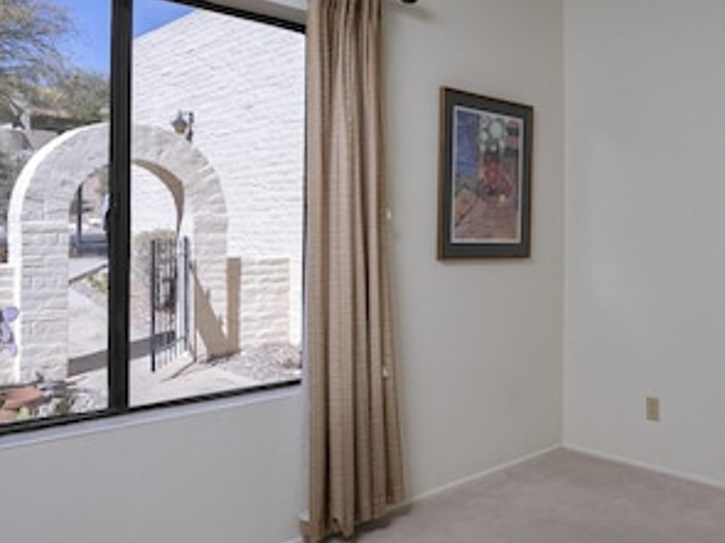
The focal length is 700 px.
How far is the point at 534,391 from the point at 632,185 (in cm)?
118

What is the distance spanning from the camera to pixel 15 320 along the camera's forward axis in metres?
2.34

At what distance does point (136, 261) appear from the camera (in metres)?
2.52

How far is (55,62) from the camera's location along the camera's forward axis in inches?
92.6

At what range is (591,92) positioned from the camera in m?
3.53

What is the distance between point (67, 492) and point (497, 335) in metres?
1.90

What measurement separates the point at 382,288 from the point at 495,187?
91cm

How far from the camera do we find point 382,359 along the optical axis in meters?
2.81

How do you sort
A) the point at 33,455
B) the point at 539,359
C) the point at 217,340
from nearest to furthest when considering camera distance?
1. the point at 33,455
2. the point at 217,340
3. the point at 539,359

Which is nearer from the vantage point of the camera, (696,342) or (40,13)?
(40,13)

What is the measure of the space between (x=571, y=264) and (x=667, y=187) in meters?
0.70

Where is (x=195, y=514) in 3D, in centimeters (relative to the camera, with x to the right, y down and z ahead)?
(-53, 80, 255)

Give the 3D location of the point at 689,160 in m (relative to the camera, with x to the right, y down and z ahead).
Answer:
(1.57, -0.53, 3.13)

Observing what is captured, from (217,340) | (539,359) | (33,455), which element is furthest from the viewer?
(539,359)

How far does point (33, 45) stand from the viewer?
231cm

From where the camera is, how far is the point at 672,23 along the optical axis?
3.16 meters

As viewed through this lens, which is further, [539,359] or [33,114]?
[539,359]

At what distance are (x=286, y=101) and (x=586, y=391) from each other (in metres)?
2.15

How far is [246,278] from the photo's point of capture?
2.81 m

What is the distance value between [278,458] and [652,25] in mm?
2612

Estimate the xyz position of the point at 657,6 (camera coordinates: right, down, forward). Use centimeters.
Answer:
(146, -131, 320)

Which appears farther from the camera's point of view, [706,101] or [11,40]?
[706,101]

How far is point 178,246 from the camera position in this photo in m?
2.63
